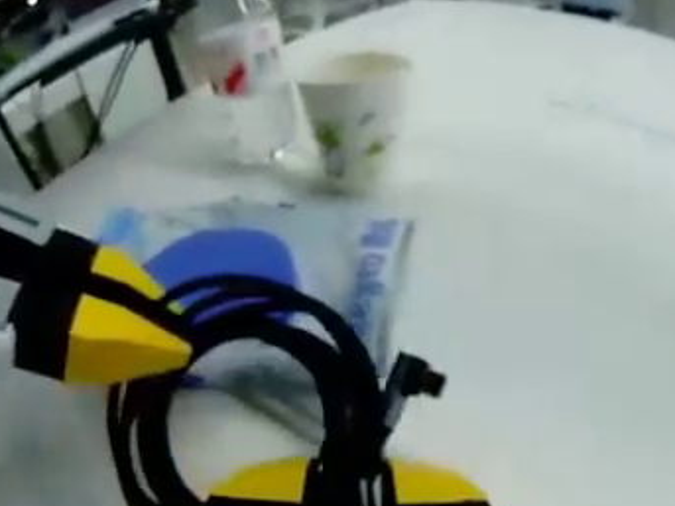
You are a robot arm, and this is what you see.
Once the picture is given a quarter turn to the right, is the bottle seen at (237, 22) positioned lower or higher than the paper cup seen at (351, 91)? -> higher
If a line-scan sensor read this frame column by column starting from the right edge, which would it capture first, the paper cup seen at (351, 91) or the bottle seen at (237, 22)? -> the paper cup
